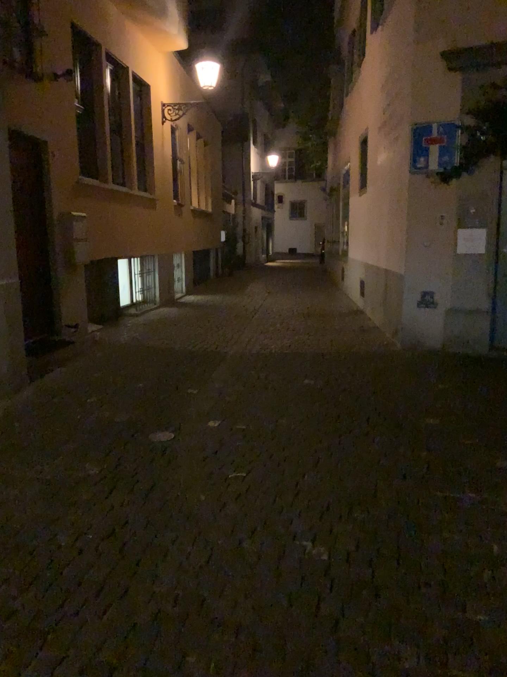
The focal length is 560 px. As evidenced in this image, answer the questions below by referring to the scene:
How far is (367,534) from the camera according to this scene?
284cm

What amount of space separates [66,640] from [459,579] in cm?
165

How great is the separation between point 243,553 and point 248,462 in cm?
102

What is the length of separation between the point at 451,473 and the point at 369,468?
494 mm

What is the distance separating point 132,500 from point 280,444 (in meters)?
1.21

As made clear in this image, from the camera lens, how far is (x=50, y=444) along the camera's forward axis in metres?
3.87

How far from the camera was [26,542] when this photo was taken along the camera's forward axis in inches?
107

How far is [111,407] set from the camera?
4691mm

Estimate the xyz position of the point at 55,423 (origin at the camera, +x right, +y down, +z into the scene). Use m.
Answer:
(-1.49, 0.70, 4.27)

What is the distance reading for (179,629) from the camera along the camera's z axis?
7.12 feet

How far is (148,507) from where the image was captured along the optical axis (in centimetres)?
309

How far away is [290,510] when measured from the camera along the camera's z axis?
3080 mm

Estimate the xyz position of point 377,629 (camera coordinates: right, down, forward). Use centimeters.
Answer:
(49, 116, 219)

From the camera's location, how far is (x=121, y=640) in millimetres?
2104

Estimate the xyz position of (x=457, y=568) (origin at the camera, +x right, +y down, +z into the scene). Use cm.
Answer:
(93, 107, 254)

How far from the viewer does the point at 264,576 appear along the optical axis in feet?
8.25
